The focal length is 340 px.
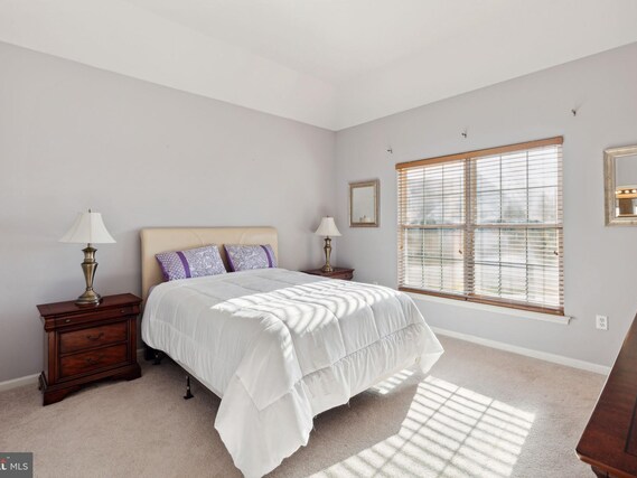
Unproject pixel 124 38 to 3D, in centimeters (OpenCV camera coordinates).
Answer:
(-167, -173, 293)

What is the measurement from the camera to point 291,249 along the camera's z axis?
4608 mm

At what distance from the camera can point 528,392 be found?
8.50 feet

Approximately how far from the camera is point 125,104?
321cm

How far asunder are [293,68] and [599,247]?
3.48 metres

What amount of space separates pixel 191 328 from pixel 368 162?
3.28 metres

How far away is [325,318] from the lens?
6.83 ft

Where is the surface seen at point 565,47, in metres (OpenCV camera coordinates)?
(2.11, -1.63, 2.96)

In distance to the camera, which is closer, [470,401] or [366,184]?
[470,401]

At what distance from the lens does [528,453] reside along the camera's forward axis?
74.7 inches

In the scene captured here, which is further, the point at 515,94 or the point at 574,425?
the point at 515,94

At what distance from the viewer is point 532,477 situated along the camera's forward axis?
172cm

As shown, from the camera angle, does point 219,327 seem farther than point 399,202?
No

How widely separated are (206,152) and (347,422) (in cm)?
300

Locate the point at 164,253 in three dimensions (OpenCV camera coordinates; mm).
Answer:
(-1483, 141, 3268)

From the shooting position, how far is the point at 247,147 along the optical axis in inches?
162

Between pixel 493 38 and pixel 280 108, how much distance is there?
7.78 ft

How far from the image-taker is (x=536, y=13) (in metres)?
2.80

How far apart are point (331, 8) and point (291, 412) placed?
3.02 meters

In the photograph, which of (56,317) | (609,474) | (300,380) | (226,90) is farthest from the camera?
(226,90)

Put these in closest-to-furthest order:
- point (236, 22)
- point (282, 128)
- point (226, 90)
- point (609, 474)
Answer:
1. point (609, 474)
2. point (236, 22)
3. point (226, 90)
4. point (282, 128)

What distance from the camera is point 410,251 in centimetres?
432

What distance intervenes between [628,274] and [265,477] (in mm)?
3116
